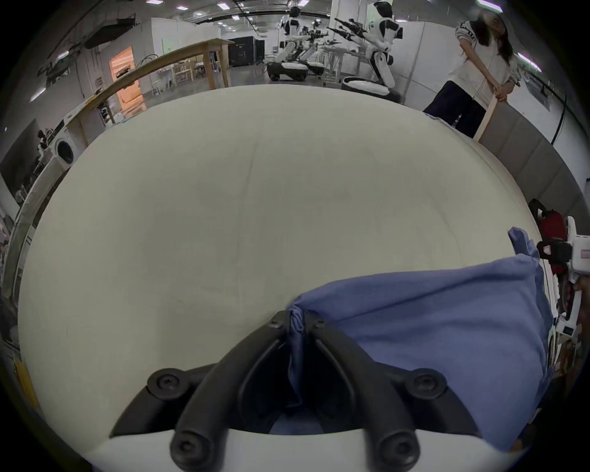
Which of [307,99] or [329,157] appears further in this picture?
[307,99]

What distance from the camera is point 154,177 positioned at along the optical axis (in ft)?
0.558

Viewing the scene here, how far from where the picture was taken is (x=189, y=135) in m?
0.221

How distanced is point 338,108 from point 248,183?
30.2 cm

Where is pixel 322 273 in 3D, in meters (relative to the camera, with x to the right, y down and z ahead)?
(0.020, 0.027, 0.127)

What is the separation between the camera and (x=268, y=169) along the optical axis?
175 millimetres

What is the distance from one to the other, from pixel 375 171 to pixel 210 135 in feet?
0.785

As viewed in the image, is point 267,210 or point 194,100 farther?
point 194,100

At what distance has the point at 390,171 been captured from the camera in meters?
0.191

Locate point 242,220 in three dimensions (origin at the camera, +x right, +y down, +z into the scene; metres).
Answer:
(-0.045, -0.014, 0.145)

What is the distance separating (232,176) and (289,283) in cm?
12.2

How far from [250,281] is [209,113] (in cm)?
36.3

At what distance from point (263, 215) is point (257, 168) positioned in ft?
0.205

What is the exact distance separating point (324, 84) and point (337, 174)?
3.351 m

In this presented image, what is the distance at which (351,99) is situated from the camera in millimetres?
382

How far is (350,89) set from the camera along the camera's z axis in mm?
1446

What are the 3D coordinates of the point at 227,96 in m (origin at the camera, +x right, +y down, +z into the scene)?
(-0.187, -0.386, 0.358)

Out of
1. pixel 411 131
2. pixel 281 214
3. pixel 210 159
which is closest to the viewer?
pixel 281 214

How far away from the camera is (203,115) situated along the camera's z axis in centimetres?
27.5

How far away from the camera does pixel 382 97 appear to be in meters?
1.400

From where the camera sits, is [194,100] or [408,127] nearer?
[408,127]

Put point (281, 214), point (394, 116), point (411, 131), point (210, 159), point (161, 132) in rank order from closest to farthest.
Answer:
point (281, 214)
point (210, 159)
point (161, 132)
point (411, 131)
point (394, 116)

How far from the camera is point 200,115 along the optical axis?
279 mm
